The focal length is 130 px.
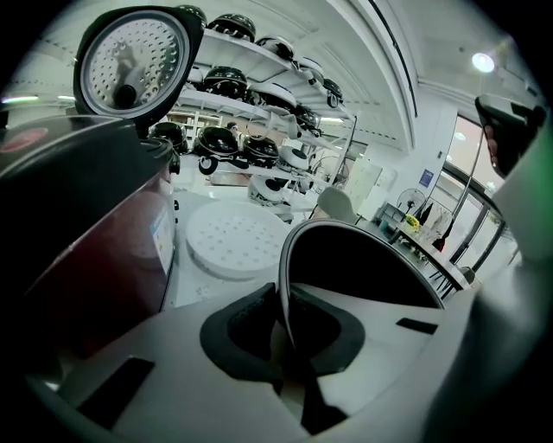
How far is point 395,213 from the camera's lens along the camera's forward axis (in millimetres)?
3142

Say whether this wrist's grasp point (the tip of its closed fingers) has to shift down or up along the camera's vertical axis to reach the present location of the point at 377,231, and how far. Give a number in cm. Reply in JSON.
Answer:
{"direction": "down", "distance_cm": 22.0}

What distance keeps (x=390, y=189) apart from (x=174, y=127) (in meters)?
4.94

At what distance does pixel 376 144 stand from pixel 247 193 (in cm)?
492.0

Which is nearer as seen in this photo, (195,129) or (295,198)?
(295,198)

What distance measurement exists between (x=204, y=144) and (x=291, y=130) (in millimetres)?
669

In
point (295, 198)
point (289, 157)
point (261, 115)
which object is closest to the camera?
point (261, 115)

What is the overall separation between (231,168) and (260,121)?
0.85m

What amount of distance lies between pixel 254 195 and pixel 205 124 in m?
4.81

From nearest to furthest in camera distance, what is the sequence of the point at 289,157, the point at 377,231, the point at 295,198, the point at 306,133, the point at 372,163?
the point at 306,133 < the point at 289,157 < the point at 295,198 < the point at 377,231 < the point at 372,163

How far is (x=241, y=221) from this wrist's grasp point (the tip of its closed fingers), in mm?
249

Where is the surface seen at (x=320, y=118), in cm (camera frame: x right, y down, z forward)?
(64.0, -150.7, 155.7)

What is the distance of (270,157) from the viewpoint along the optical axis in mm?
1050

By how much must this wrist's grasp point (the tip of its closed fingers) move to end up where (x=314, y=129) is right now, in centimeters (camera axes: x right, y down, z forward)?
(33.6, -87.2, 88.3)

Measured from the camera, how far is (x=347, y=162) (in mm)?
4747

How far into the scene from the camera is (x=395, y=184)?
10.138ft

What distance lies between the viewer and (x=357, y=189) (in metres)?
3.99

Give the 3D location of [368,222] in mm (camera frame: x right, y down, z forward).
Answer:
(2817, 31, 3509)

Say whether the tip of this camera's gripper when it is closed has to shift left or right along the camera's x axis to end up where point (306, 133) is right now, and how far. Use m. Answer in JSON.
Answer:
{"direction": "right", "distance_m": 0.250}

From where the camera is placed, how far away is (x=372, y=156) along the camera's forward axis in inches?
143.21

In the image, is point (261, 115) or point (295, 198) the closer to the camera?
point (261, 115)

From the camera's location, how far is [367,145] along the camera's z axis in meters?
3.80

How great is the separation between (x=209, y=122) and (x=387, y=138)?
6.19 m

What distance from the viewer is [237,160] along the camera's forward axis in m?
0.84

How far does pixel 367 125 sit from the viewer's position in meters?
3.06

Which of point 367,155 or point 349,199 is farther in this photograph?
point 367,155

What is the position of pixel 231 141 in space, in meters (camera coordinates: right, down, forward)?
(-0.350, -0.628, 0.900)
